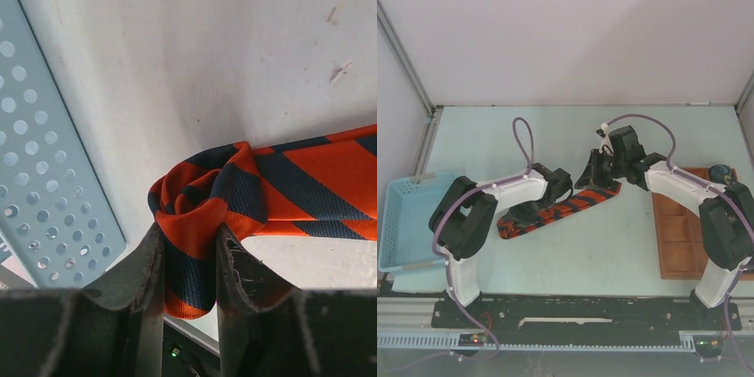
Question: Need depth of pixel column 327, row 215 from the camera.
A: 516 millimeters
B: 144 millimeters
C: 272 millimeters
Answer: B

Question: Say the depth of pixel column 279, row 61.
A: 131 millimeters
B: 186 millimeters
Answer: A

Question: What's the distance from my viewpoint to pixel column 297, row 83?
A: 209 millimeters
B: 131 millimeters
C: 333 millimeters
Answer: B

